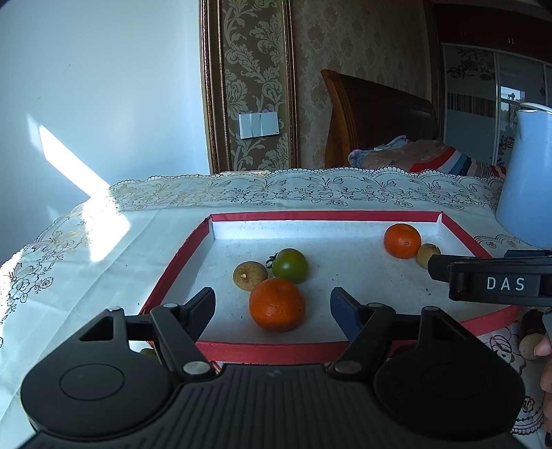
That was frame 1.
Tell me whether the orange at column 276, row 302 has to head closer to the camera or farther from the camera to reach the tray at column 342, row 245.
Farther.
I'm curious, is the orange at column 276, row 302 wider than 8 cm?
No.
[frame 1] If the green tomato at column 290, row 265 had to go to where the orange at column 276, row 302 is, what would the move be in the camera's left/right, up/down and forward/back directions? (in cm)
1 cm to the left / 2 cm down / 5 cm back.
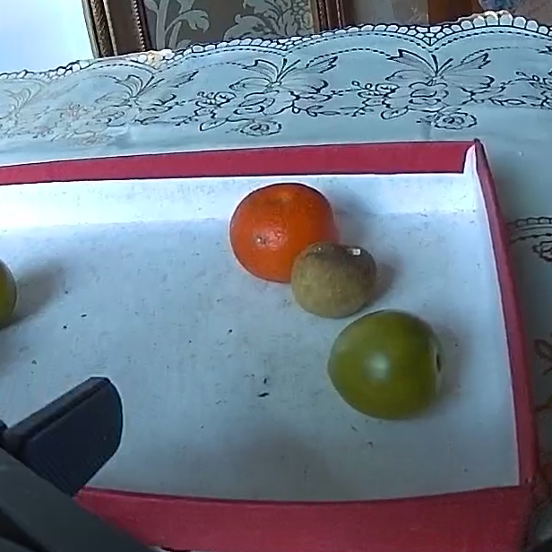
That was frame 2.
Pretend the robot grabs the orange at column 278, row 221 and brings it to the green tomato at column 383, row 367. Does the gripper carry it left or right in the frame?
Right.
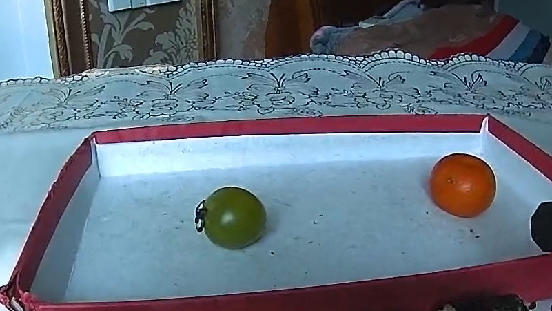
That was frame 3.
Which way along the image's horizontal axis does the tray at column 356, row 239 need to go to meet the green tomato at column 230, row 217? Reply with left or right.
Left.
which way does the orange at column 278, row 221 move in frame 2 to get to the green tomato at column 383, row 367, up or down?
Down.
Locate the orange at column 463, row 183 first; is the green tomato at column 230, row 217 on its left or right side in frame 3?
Left.
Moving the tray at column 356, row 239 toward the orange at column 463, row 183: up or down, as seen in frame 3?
Up.
